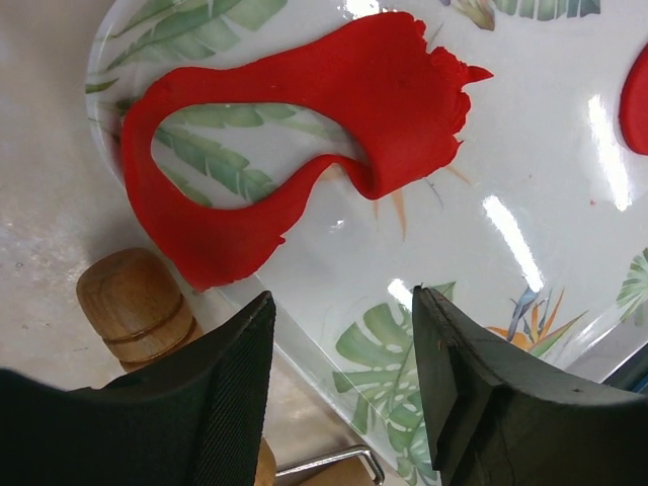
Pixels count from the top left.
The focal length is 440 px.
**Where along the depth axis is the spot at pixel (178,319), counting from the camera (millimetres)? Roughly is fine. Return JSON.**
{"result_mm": 151}

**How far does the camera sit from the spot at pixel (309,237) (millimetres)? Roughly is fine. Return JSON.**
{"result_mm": 177}

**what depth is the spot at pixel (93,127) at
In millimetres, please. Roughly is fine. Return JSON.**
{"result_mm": 125}

